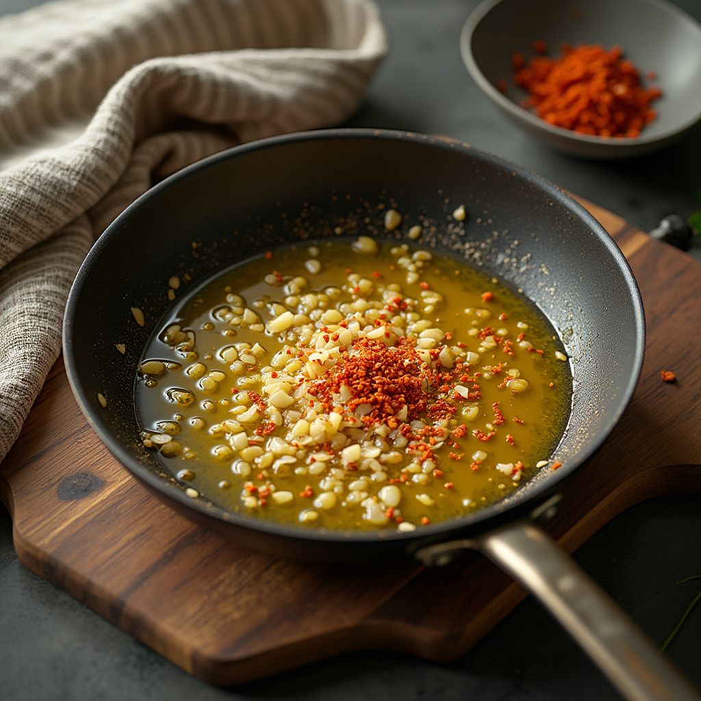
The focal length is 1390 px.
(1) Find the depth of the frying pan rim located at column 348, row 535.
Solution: 19.6 in.
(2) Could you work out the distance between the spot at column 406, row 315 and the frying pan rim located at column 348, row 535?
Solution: 6.1 in.
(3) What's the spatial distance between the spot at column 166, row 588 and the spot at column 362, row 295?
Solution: 6.9 in.
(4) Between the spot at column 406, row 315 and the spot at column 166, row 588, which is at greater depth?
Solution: The spot at column 406, row 315.
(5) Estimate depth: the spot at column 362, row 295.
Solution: 25.2 in.
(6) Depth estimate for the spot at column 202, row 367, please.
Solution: 23.6 in.
